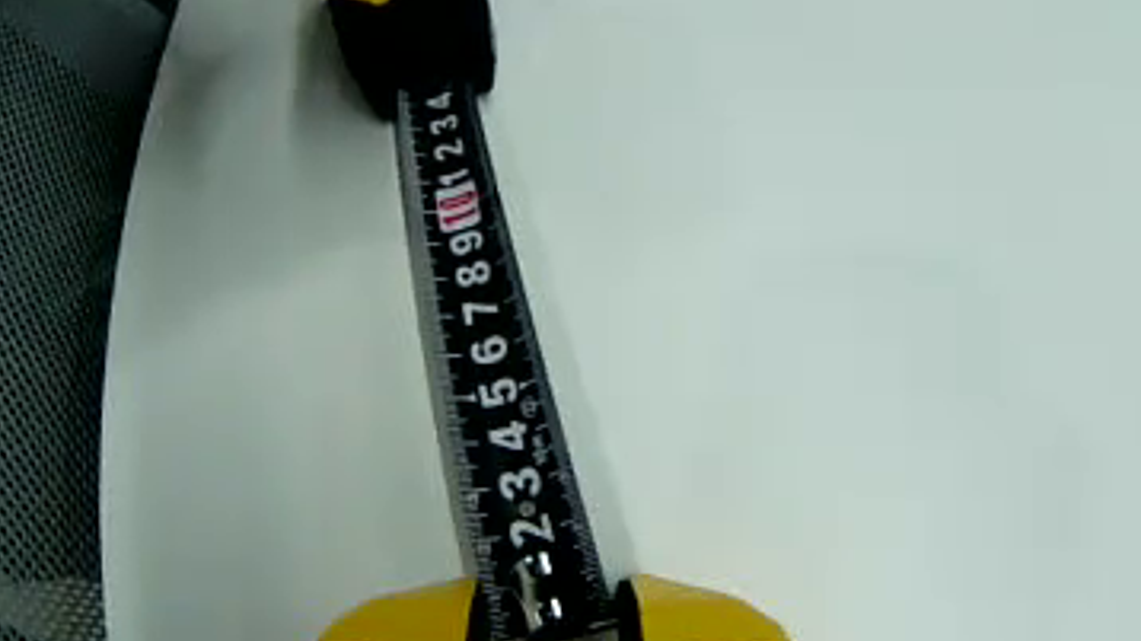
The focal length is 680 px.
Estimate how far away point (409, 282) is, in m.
0.17
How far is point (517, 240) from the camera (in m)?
0.17
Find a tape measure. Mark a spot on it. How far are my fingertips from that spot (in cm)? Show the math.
Where the fingertips would meet: pixel (579, 575), depth ~ 12.5 cm
Tape measure: pixel (524, 527), depth ~ 12.1 cm
Ahead = object depth - fingertip depth = 12.1 - 12.5 = -0.4 cm
Right of the fingertips ~ -1.1 cm
Down from the fingertips ~ -1.3 cm
Distance = sqrt(ahead**2 + right**2 + down**2) = sqrt((-0.4)**2 + (-1.1)**2 + (-1.3)**2) = 1.7 cm
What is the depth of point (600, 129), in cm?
19.0
